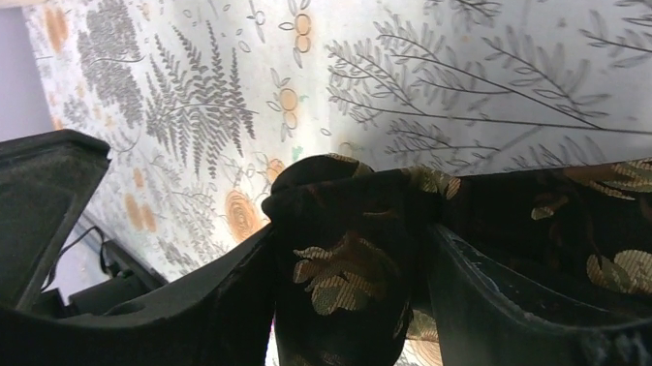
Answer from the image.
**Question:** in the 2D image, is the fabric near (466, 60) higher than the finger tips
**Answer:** yes

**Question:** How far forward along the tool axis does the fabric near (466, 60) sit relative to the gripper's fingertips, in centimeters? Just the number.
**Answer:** 3.6

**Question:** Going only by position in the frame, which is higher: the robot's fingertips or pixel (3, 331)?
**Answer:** the robot's fingertips

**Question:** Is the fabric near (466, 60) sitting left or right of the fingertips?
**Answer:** right

